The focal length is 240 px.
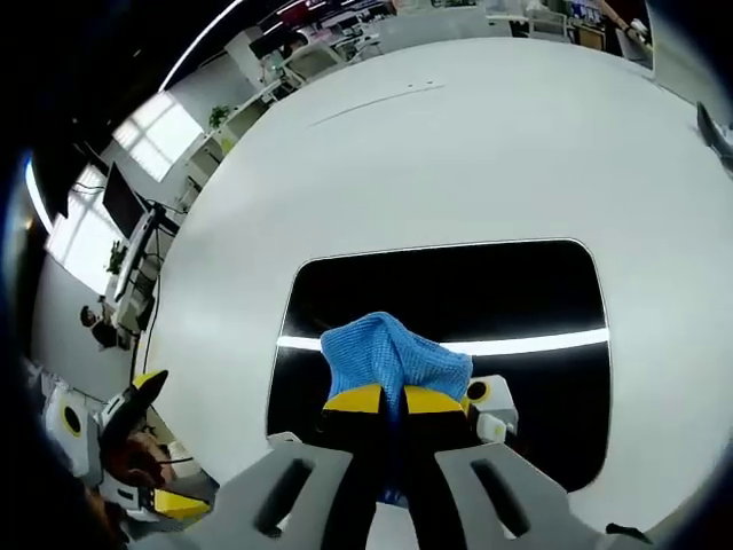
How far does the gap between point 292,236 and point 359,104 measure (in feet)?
1.03

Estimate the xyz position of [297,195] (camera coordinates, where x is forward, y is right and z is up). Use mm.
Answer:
(278, -102, 105)

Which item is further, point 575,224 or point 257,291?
point 257,291

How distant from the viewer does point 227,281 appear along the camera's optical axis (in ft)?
0.85

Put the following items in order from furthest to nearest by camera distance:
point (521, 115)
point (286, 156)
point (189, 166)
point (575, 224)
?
point (189, 166) > point (286, 156) > point (521, 115) > point (575, 224)

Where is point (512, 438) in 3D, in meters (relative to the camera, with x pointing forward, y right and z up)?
(0.091, 0.070, -0.084)

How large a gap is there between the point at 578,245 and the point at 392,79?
1.696ft

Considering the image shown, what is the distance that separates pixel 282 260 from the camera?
0.23m

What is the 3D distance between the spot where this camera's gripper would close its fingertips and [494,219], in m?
0.13

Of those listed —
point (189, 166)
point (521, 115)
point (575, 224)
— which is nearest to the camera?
point (575, 224)

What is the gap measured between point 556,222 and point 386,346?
0.15m

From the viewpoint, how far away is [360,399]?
90 millimetres

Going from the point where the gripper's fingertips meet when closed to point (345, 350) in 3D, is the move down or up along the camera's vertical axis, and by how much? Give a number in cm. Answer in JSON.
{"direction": "up", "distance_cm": 1.9}

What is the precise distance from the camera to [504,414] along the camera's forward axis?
97mm

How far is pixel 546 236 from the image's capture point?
13.7cm

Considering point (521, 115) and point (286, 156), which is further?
point (286, 156)

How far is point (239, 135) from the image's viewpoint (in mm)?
2681

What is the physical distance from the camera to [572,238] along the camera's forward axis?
0.13 metres

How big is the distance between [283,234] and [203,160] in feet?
15.15

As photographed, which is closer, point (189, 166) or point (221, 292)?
point (221, 292)

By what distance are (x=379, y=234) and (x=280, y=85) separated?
3.83 m

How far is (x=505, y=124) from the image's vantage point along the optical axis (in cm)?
20.7

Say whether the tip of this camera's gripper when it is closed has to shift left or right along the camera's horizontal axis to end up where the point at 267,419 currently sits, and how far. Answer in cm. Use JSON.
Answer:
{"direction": "left", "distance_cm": 9.8}

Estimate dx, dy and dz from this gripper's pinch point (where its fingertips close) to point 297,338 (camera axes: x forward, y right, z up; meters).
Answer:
(0.046, -0.074, 0.009)

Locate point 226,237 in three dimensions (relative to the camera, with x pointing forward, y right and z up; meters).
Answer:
(0.317, -0.237, 0.064)

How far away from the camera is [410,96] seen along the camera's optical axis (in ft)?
1.04

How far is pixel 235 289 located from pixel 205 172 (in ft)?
14.99
